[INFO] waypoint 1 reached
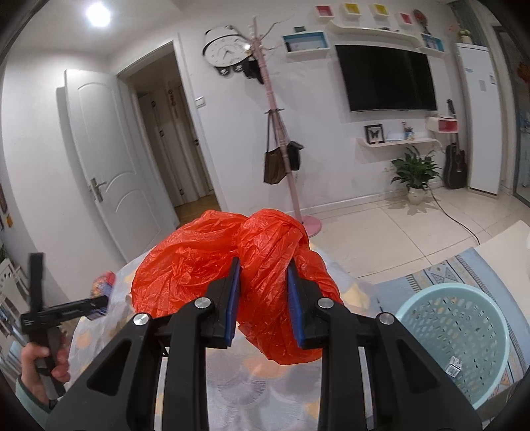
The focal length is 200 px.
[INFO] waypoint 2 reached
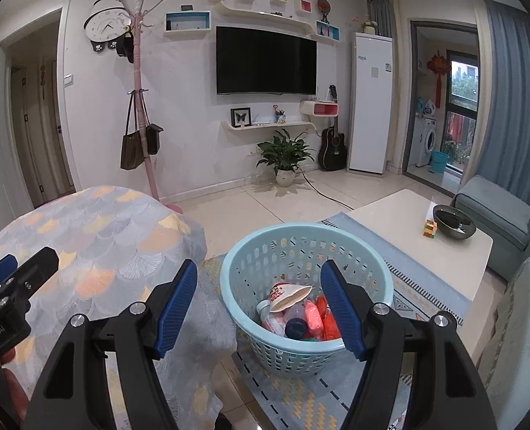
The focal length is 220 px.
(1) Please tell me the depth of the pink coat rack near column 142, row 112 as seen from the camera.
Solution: Approx. 1.3 meters.
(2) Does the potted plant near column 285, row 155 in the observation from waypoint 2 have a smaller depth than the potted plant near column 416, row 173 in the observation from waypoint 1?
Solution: No.
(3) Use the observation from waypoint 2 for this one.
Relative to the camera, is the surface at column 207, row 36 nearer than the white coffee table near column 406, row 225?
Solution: No.
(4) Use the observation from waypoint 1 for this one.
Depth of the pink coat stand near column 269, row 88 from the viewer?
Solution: Approx. 1.3 meters.
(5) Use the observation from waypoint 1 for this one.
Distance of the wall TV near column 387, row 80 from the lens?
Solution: Approx. 1.3 meters.
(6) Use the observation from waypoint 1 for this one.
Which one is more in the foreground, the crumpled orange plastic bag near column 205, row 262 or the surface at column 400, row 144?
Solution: The crumpled orange plastic bag near column 205, row 262.
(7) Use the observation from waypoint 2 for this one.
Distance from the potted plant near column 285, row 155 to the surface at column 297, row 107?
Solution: Approx. 0.6 meters.
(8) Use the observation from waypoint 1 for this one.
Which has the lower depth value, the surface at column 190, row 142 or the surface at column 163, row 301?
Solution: The surface at column 163, row 301.
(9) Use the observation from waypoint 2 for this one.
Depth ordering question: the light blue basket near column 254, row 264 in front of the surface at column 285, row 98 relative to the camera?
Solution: Yes.
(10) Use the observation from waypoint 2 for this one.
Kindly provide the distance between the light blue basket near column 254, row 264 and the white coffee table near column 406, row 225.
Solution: Approx. 0.8 meters.
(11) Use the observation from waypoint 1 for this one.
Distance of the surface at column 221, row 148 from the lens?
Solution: Approx. 1.8 meters.
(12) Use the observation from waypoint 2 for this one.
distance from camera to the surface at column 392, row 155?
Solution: Approx. 2.6 meters.
